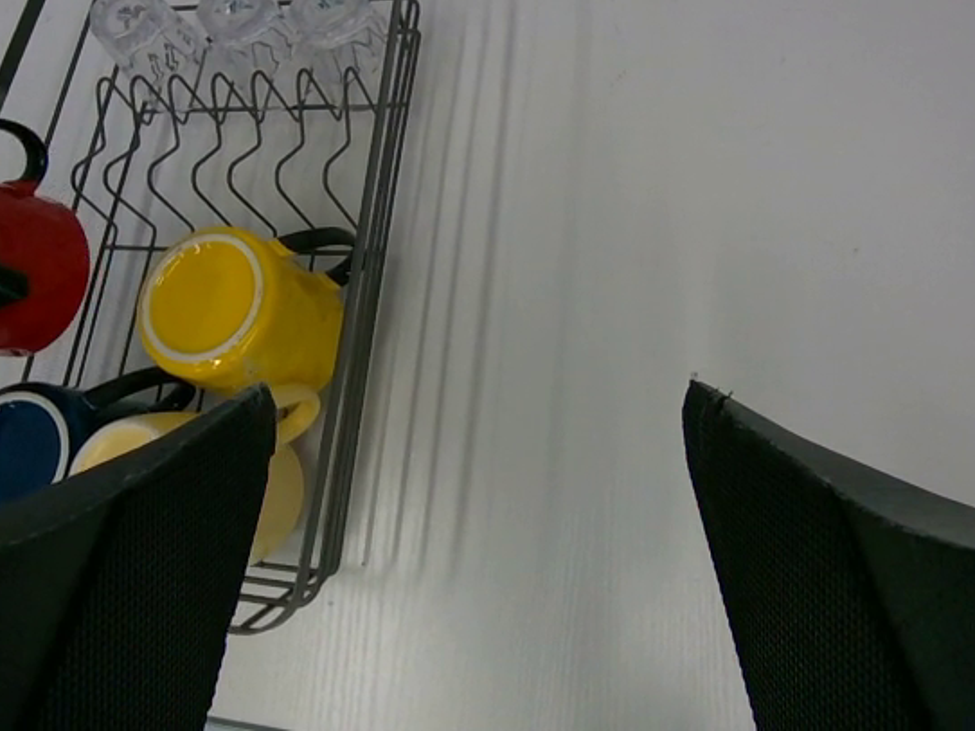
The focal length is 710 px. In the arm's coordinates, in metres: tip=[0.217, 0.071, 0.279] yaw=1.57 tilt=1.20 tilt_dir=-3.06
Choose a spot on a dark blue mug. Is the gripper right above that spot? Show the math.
Dark blue mug: pixel (13, 447)
Going straight down, the gripper lands at: (572, 488)
Error right in the picture ≈ -0.274 m
Error up in the picture ≈ 0.018 m
Picture right, in the arm's axes = (cos(yaw), sin(yaw)) = (cos(1.57), sin(1.57)) = (0.001, 1.000)
Picture up, in the arm's axes = (-sin(yaw), cos(yaw)) = (-1.000, 0.001)
Move = error right × picture right + error up × picture up = -0.274 × (0.001, 1.000) + 0.018 × (-1.000, 0.001) = (-0.018, -0.274) m
Goal = tip + move = (0.217, 0.071) + (-0.018, -0.274) = (0.199, -0.203) m
Distance to move = √((-0.018)² + (-0.274)²) = 0.275 m
Lined up (within 0.02 m)? 0.275 ≥ 0.02, so no
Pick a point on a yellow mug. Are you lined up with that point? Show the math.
Yellow mug: pixel (232, 315)
Going straight down, the gripper lands at: (572, 488)
Error right in the picture ≈ -0.156 m
Error up in the picture ≈ 0.079 m
Picture right, in the arm's axes = (cos(yaw), sin(yaw)) = (cos(1.57), sin(1.57)) = (0.001, 1.000)
Picture up, in the arm's axes = (-sin(yaw), cos(yaw)) = (-1.000, 0.001)
Move = error right × picture right + error up × picture up = -0.156 × (0.001, 1.000) + 0.079 × (-1.000, 0.001) = (-0.079, -0.156) m
Goal = tip + move = (0.217, 0.071) + (-0.079, -0.156) = (0.138, -0.085) m
Distance to move = √((-0.079)² + (-0.156)²) = 0.175 m
Lined up (within 0.02 m)? 0.175 ≥ 0.02, so no
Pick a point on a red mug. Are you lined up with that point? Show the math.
Red mug: pixel (22, 231)
Going straight down, the gripper lands at: (572, 488)
Error right in the picture ≈ -0.246 m
Error up in the picture ≈ 0.113 m
Picture right, in the arm's axes = (cos(yaw), sin(yaw)) = (cos(1.57), sin(1.57)) = (0.001, 1.000)
Picture up, in the arm's axes = (-sin(yaw), cos(yaw)) = (-1.000, 0.001)
Move = error right × picture right + error up × picture up = -0.246 × (0.001, 1.000) + 0.113 × (-1.000, 0.001) = (-0.113, -0.246) m
Goal = tip + move = (0.217, 0.071) + (-0.113, -0.246) = (0.104, -0.175) m
Distance to move = √((-0.113)² + (-0.246)²) = 0.271 m
Lined up (within 0.02 m)? 0.271 ≥ 0.02, so no
